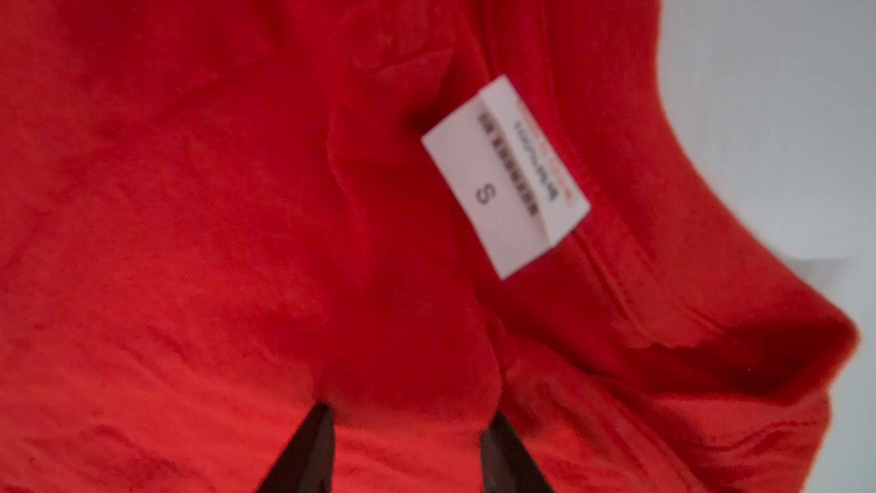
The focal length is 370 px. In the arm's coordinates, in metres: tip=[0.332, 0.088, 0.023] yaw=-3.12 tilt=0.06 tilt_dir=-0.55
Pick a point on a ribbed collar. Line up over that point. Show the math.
Ribbed collar: at (615, 218)
Going straight down, the gripper lands at: (398, 435)
Offset right in the image ≈ 0.045 m
Offset up in the image ≈ 0.054 m
Image right, in the arm's axes = (cos(yaw), sin(yaw)) = (cos(-3.12), sin(-3.12)) = (-1.000, -0.022)
Image up, in the arm's axes = (-sin(yaw), cos(yaw)) = (0.022, -1.000)
Move = offset right × image right + offset up × image up = 0.045 × (-1.000, -0.022) + 0.054 × (0.022, -1.000) = (-0.044, -0.055) m
New position = tip + move = (0.332, 0.088) + (-0.044, -0.055) = (0.288, 0.033) m
Distance to move = √((-0.044)² + (-0.055)²) = 0.070 m
Lined up to begin with (within 0.02 m)? 0.070 ≥ 0.02, so no
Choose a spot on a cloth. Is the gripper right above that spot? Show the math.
Cloth: at (152, 240)
Going straight down, the gripper lands at: (398, 435)
Offset right in the image ≈ -0.055 m
Offset up in the image ≈ 0.048 m
Image right, in the arm's axes = (cos(yaw), sin(yaw)) = (cos(-3.12), sin(-3.12)) = (-1.000, -0.022)
Image up, in the arm's axes = (-sin(yaw), cos(yaw)) = (0.022, -1.000)
Move = offset right × image right + offset up × image up = -0.055 × (-1.000, -0.022) + 0.048 × (0.022, -1.000) = (0.056, -0.047) m
New position = tip + move = (0.332, 0.088) + (0.056, -0.047) = (0.388, 0.041) m
Distance to move = √(0.056² + (-0.047)²) = 0.073 m
Lined up (within 0.02 m)? 0.073 ≥ 0.02, so no
